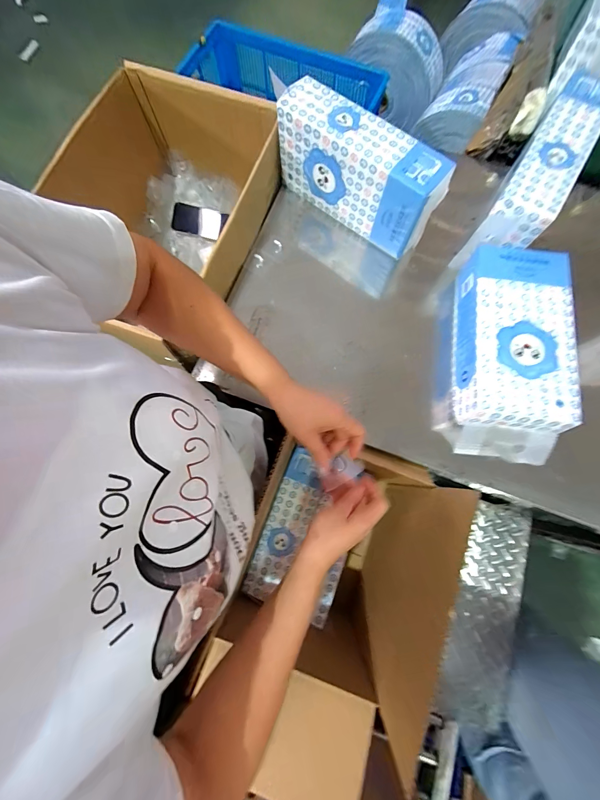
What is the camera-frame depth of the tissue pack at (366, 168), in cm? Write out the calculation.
Edge pixels: (276, 94), (445, 195)
Real size parallel to the image plane: about 39.7 cm
Size in pixels = sqrt((445 - 276)^2 + (195 - 94)^2) = 197 px
Focal length: about 310 px
Depth = focal length * real size / size in pixels = 310 * 39.7 / 197 = 62.5 cm
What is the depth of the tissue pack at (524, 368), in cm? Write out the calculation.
Edge pixels: (516, 247), (516, 462)
Real size parallel to the image plane: about 38.6 cm
Size in pixels = 462 - 247 = 215 px
Depth = focal length * real size / size in pixels = 310 * 38.6 / 215 = 55.7 cm
